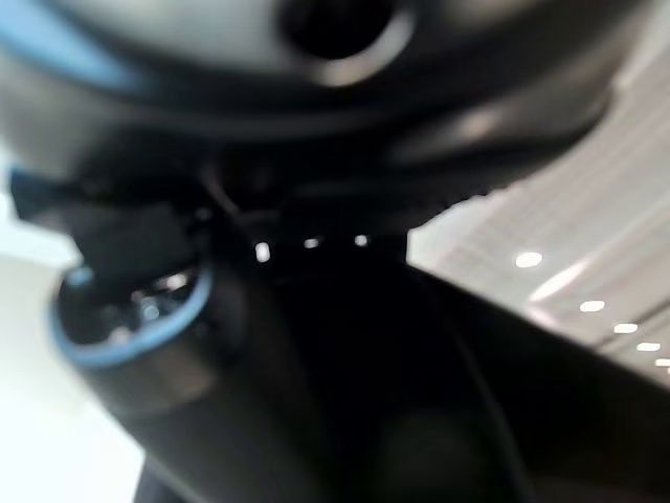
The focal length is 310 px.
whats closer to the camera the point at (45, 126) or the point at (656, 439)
point at (45, 126)

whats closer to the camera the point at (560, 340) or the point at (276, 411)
point at (276, 411)

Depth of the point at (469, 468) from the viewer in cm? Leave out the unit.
7.1

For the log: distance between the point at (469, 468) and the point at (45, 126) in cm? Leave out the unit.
9.9

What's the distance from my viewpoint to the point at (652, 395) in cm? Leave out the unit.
8.2

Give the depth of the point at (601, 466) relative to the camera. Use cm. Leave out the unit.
7.7

